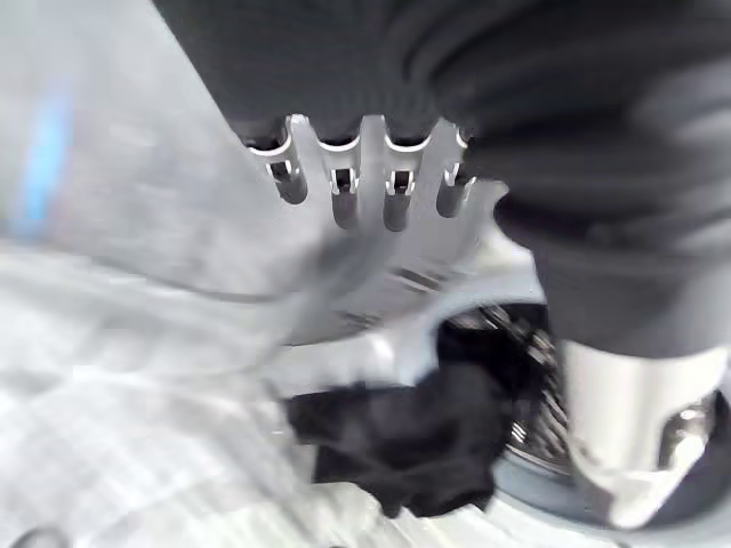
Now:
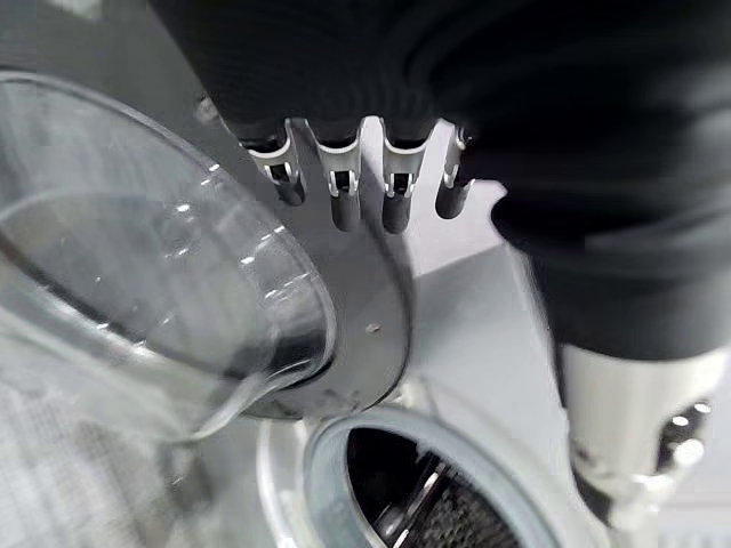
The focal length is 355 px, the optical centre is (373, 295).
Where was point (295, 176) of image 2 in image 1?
on the gripper
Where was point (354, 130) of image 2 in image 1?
on the gripper
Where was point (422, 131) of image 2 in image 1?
on the gripper
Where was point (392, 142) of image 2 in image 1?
on the gripper
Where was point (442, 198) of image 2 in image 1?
on the gripper
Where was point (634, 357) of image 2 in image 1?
on the gripper
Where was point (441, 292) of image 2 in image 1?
hidden
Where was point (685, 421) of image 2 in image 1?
on the gripper
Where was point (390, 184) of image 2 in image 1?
on the gripper
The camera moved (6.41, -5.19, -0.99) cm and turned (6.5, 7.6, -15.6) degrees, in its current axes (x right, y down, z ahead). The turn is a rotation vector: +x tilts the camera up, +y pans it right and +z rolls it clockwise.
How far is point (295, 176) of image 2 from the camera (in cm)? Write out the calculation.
In image 1: it moves with the camera, so can't triangulate
Depth: about 13.9 cm
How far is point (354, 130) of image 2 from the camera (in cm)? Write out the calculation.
In image 1: it moves with the camera, so can't triangulate
Depth: about 11.3 cm
